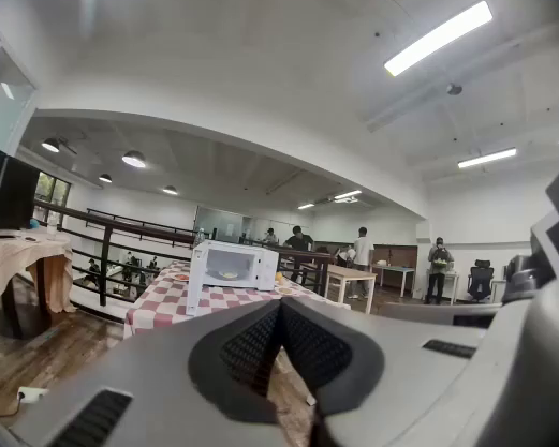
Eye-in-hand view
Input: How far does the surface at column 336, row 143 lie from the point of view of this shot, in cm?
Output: The depth is 221.4 centimetres.
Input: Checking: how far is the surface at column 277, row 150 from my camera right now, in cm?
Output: 183.4 centimetres from the camera.
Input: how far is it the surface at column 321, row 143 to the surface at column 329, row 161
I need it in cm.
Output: Best guess: 28.4 centimetres.
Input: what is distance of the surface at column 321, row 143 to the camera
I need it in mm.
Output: Its depth is about 2100 millimetres.
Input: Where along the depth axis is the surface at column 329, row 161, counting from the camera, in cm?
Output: Maybe 214.9 centimetres.
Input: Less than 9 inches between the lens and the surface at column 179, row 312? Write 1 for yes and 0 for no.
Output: 0
